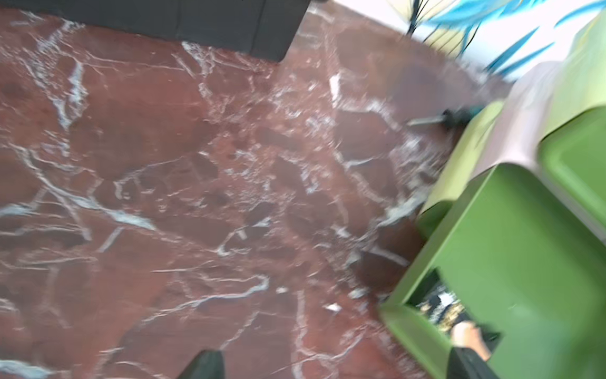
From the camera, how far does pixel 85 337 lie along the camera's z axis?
25.6 centimetres

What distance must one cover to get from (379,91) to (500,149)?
204 mm

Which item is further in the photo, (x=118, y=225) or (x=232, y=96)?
(x=232, y=96)

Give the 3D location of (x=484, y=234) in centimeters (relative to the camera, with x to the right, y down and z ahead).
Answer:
(16.6, 3.8, 31.2)

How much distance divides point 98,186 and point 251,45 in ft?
0.659

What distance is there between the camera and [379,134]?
1.406 ft

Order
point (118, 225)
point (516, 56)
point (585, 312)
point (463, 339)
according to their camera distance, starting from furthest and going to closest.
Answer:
point (516, 56), point (585, 312), point (118, 225), point (463, 339)

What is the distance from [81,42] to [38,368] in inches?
9.96

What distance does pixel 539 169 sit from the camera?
0.842 ft

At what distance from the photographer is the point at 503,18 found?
1.732ft

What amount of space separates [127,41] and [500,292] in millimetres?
412

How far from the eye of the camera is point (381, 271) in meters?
0.353

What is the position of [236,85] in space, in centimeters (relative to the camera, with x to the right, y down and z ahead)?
(-6.9, -10.5, 38.1)

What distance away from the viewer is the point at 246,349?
0.286 metres

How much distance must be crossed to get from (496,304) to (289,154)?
0.760ft

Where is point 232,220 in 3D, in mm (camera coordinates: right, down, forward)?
(-60, 24, 321)

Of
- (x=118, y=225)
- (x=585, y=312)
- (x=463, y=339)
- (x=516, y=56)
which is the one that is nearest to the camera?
(x=463, y=339)

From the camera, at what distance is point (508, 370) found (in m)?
0.286

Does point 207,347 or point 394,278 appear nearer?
point 207,347

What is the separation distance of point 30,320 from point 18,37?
8.81 inches

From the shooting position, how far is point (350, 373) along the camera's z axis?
0.997 feet

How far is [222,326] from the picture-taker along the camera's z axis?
0.287 metres

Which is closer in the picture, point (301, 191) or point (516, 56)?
point (301, 191)
